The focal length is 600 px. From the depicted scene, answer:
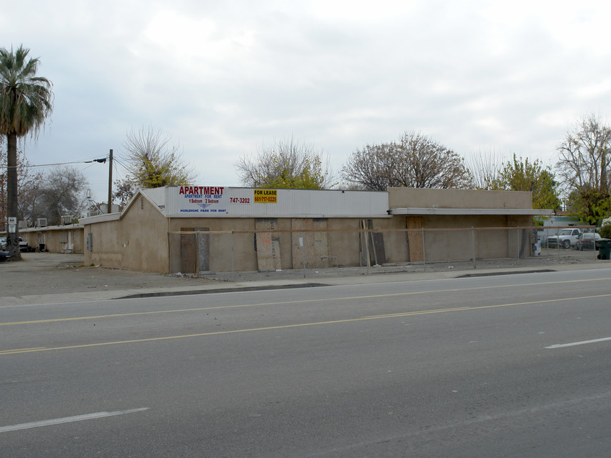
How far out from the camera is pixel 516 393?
614cm

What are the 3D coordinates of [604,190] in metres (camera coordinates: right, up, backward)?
(27.39, 3.52, -53.63)

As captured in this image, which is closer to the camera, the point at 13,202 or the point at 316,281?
the point at 316,281

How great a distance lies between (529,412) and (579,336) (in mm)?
4043

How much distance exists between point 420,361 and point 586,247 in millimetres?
36956

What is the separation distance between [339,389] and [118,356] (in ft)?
11.1

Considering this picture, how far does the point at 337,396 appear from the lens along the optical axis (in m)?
6.08

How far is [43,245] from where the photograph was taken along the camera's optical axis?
66.4 metres

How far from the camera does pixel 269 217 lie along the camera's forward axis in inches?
1052

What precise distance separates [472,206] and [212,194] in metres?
14.2

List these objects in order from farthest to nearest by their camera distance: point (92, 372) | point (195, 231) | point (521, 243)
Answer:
point (521, 243) → point (195, 231) → point (92, 372)

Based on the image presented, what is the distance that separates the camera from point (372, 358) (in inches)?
304

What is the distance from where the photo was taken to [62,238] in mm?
58743

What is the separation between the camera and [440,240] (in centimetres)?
3063

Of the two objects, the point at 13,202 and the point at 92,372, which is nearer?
the point at 92,372

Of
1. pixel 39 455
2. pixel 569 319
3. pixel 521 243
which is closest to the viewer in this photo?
pixel 39 455

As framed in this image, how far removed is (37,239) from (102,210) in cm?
3494

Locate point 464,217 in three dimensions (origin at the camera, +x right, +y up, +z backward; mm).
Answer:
(8495, 591, -31459)

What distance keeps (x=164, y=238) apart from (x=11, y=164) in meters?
17.8

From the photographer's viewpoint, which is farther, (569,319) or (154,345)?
(569,319)

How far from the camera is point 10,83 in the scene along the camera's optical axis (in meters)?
36.9

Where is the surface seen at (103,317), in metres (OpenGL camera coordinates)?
(-4.03, -1.77, -12.09)

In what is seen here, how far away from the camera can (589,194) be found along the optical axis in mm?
53783
